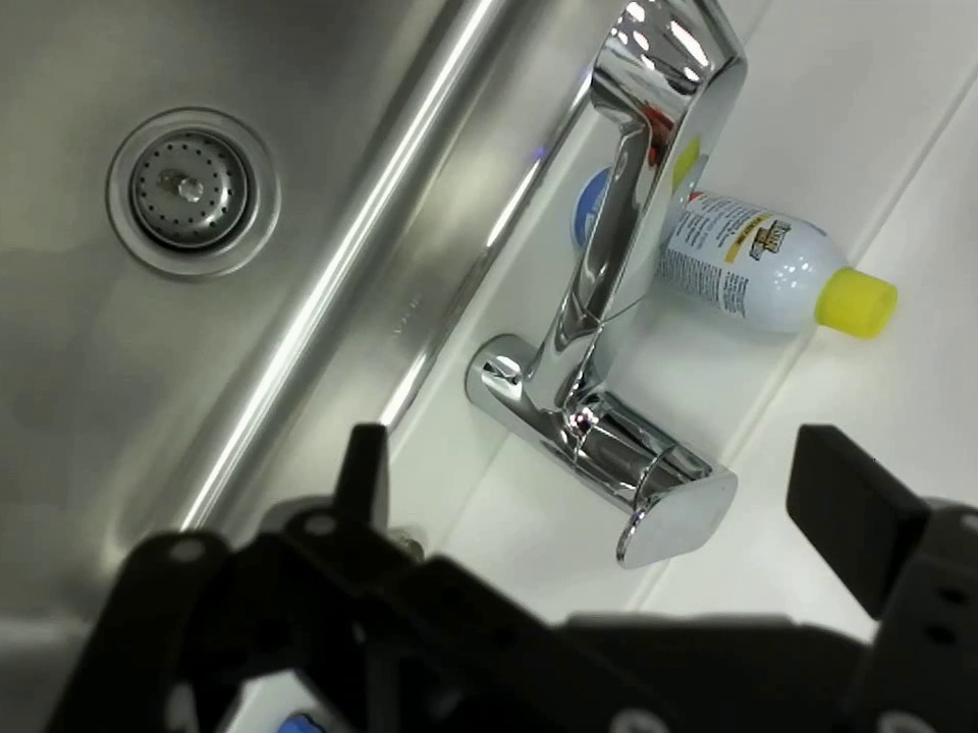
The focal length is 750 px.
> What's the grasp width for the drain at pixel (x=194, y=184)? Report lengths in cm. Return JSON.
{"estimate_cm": 11.2}
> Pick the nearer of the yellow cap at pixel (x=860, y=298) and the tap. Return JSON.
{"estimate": "tap"}
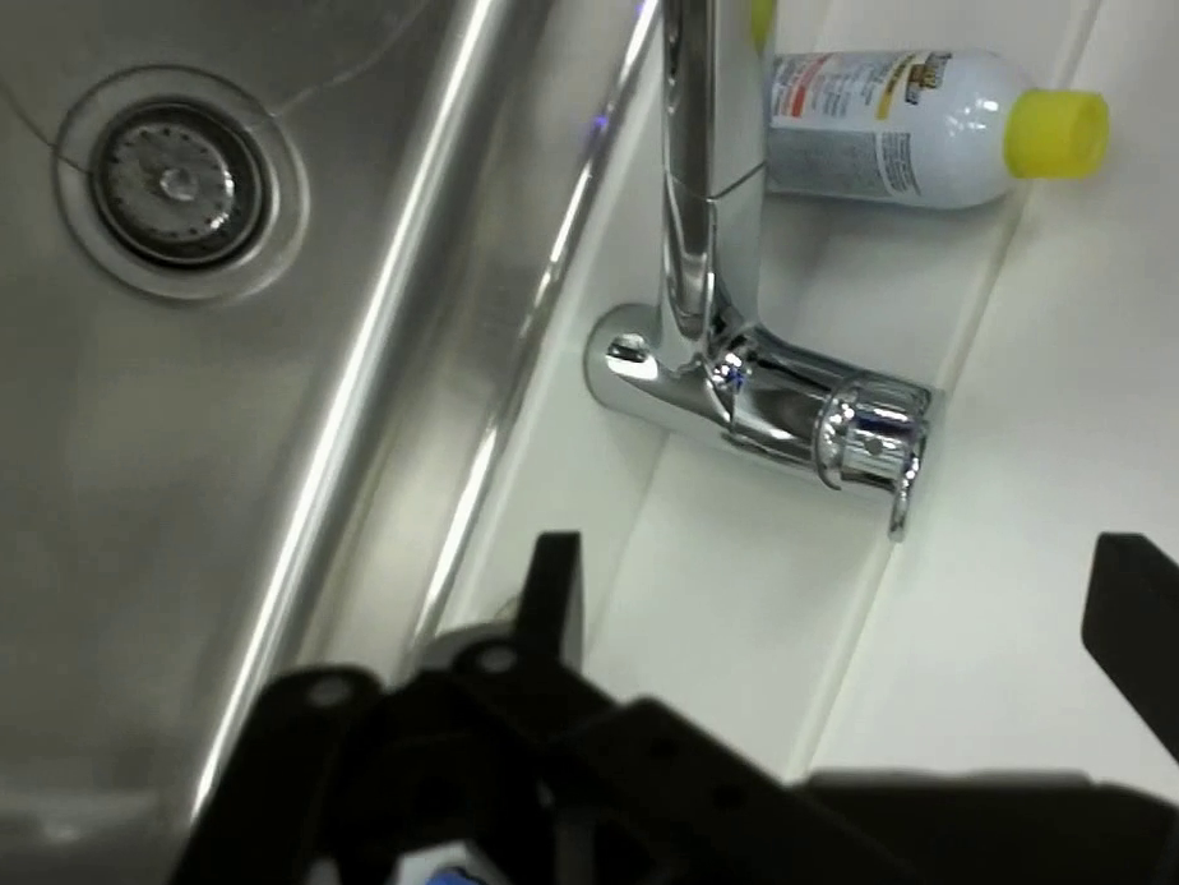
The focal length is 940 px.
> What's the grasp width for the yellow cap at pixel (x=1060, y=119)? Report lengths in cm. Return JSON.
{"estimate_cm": 3.9}
